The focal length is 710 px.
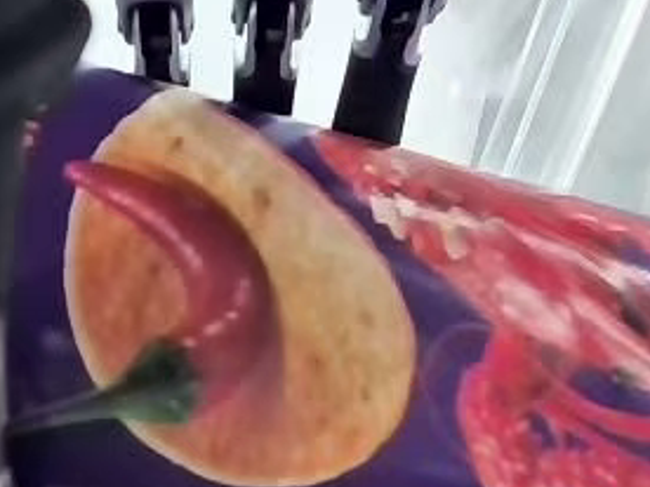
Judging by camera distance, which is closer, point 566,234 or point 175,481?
point 175,481

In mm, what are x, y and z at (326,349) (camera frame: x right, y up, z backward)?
(0, -14, -97)

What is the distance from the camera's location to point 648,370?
0.364ft

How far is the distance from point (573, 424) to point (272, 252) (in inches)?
1.74

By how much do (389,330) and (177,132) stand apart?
0.039m

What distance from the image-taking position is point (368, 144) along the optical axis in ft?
0.373

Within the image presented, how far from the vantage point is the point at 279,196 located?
100 mm

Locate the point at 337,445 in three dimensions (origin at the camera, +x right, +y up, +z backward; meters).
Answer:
(0.001, -0.025, -0.096)

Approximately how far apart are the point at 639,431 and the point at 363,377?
0.037 metres

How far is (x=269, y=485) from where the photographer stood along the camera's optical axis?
0.094 meters

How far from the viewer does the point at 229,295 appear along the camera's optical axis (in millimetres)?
94

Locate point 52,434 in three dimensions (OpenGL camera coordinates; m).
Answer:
(-0.033, -0.024, -0.085)

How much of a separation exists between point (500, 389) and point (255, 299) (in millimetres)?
34

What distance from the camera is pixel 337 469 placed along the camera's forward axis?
3.81 inches

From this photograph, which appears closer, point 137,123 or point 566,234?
point 137,123

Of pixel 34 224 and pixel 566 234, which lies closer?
pixel 34 224

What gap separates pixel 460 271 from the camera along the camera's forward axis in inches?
4.19

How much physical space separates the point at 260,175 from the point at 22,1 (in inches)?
2.10

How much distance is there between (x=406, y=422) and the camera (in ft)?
0.325

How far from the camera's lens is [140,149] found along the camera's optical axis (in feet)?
0.305

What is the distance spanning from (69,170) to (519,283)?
0.064m
